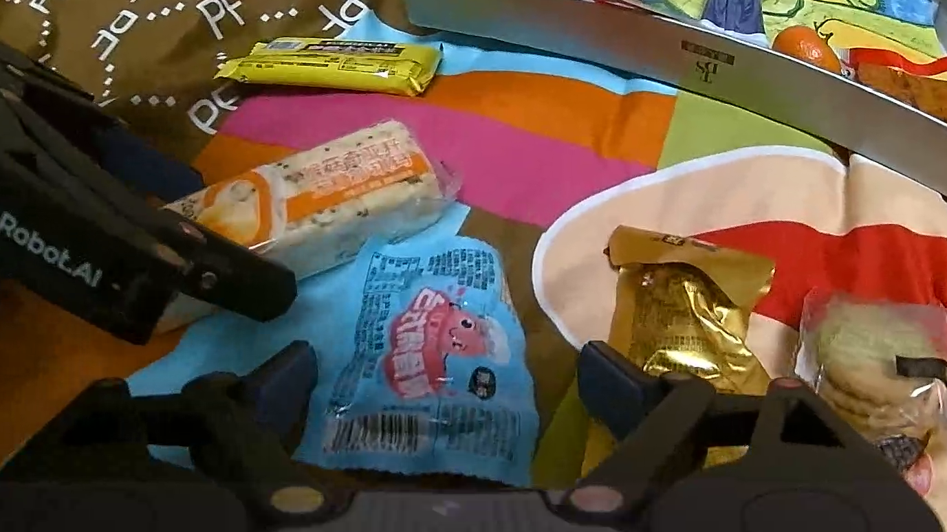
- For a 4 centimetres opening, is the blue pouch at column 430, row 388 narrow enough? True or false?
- False
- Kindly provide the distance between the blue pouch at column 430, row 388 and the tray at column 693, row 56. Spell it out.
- Seventeen centimetres
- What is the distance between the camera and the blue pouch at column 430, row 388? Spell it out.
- Thirteen centimetres
